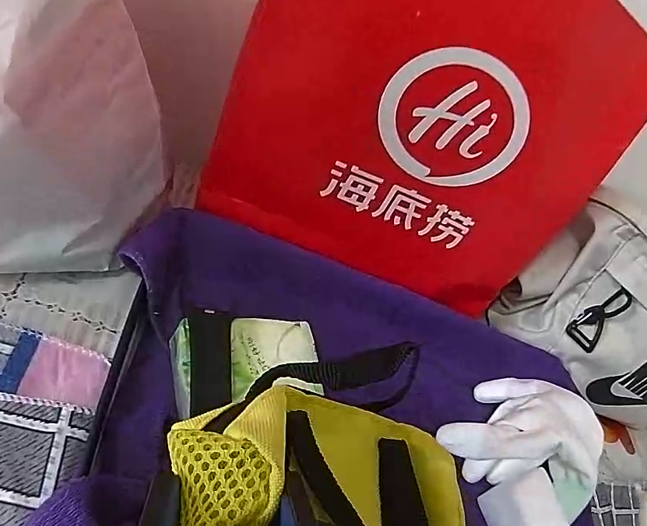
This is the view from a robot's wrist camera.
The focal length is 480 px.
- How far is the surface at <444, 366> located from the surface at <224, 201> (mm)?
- 190 mm
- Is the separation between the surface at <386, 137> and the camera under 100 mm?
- No
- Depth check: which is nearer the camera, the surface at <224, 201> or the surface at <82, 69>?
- The surface at <82, 69>
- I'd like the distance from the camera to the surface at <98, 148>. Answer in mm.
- 204 mm
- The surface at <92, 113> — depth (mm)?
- 188 mm
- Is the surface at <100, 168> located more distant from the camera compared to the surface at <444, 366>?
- No
